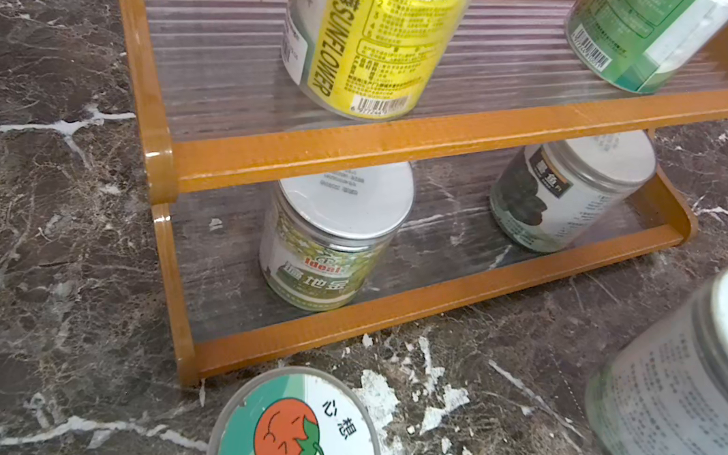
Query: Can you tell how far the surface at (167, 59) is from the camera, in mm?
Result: 217 mm
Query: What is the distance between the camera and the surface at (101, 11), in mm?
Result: 426 mm
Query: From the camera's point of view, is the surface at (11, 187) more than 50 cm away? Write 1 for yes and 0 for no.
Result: 0
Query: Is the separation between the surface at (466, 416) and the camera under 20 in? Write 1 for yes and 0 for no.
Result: 1
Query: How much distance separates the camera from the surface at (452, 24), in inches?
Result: 8.1 in
